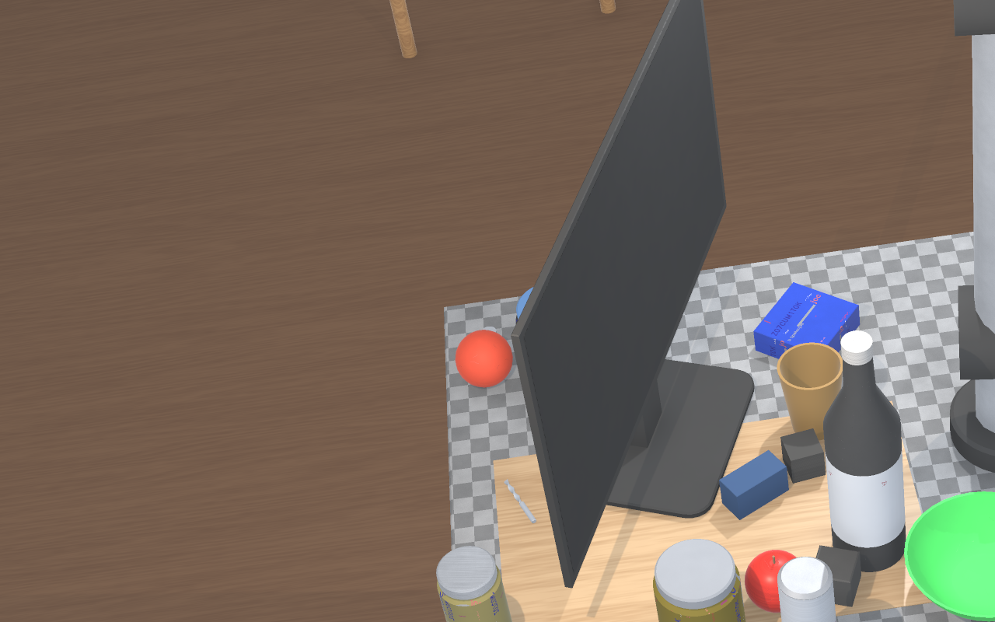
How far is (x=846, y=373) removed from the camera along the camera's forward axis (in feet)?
6.913

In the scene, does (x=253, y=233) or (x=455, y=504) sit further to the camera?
(x=253, y=233)

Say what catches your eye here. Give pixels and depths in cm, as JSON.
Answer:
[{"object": "box", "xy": [805, 321], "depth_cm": 249.9}, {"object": "cube", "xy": [803, 456], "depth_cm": 234.8}]

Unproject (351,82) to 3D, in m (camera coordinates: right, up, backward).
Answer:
(-0.269, 0.422, -4.054)

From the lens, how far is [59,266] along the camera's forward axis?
3808 mm

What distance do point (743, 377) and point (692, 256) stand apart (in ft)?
0.495

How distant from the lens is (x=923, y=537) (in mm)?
2250

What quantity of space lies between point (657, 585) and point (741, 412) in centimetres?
34.1

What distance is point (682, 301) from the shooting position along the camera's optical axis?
244.8 cm

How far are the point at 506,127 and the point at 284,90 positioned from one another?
1.498 feet

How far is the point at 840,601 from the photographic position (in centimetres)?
223.8

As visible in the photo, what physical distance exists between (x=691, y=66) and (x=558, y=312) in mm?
435

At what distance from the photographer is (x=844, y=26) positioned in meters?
3.943

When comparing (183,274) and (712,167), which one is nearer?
(712,167)

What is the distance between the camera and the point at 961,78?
3.787 m

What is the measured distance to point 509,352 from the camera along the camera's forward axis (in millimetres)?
2523

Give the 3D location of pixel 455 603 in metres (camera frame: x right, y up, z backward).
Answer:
(-0.041, -0.288, -2.159)

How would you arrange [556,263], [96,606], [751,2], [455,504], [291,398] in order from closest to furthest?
[556,263] → [455,504] → [96,606] → [291,398] → [751,2]
